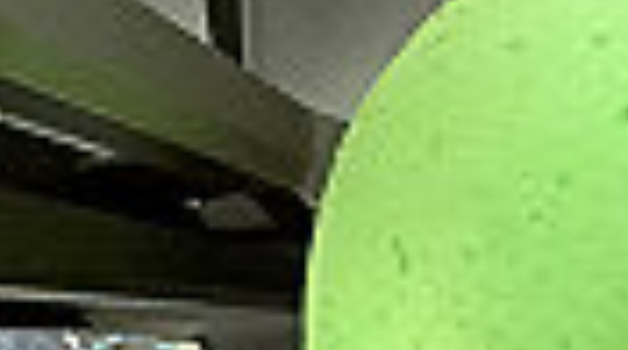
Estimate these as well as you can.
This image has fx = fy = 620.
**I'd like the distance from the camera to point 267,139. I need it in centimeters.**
The camera is separated from point 267,139 by 21.1 centimeters.

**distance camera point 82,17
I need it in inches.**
Measured from the camera, point 82,17 is 6.2 inches away.

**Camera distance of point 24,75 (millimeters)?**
Looking through the camera, point 24,75 is about 152 millimeters away.

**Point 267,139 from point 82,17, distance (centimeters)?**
distance from point 267,139 to point 82,17 is roughly 7.1 centimeters

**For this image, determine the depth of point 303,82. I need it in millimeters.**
The depth of point 303,82 is 468 millimeters.

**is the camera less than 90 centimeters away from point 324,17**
Yes.

